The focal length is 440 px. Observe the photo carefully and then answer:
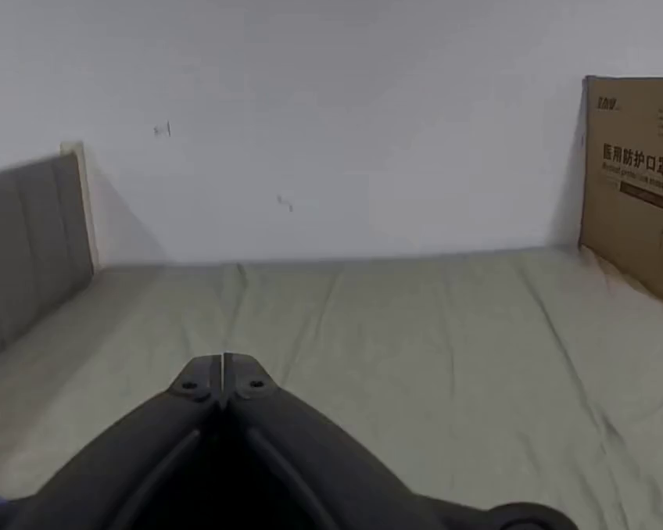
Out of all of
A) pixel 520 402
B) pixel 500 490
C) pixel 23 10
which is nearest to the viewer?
pixel 500 490

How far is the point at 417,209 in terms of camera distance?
4.101 ft

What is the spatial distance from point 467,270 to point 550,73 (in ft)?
2.032

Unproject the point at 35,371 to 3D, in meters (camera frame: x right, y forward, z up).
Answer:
(-0.524, 0.686, -0.223)

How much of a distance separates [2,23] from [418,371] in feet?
4.811

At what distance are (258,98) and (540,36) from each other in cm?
84.6

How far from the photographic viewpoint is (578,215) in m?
1.302

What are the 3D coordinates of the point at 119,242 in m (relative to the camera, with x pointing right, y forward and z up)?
(-0.629, 1.224, 0.053)

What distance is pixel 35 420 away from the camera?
565 mm

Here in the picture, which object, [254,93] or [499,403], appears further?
[254,93]

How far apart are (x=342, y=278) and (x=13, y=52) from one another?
118.7cm

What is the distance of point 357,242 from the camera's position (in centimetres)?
127.0

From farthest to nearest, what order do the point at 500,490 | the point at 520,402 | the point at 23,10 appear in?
the point at 23,10, the point at 520,402, the point at 500,490

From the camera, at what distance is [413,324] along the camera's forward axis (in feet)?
2.983

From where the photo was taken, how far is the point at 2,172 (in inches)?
29.28

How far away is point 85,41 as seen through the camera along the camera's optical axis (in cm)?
100.7

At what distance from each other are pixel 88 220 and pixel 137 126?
0.320m

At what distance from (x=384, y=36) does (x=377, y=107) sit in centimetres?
19.4

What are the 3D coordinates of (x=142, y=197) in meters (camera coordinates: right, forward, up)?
(-0.538, 1.183, 0.186)

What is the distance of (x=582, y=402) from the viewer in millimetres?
633

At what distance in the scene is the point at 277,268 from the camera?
121.4 centimetres

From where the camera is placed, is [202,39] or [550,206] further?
[550,206]

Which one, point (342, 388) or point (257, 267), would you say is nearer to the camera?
point (342, 388)
